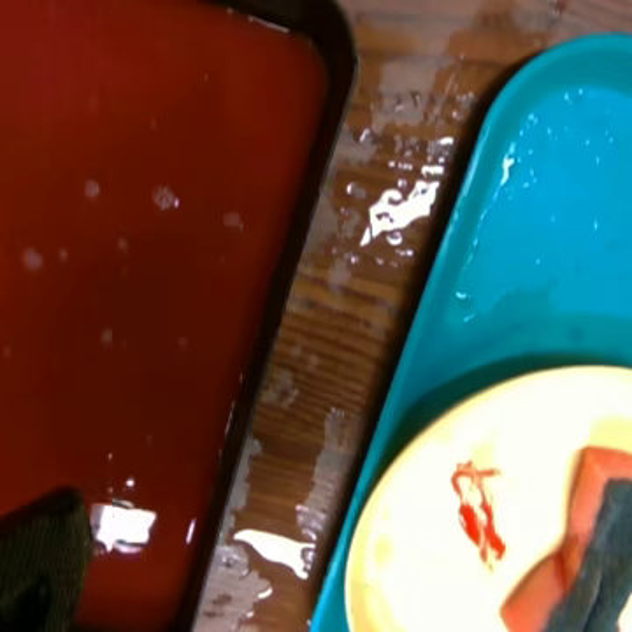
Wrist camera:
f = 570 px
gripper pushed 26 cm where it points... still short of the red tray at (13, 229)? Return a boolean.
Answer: false
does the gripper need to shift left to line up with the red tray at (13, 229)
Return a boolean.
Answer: true
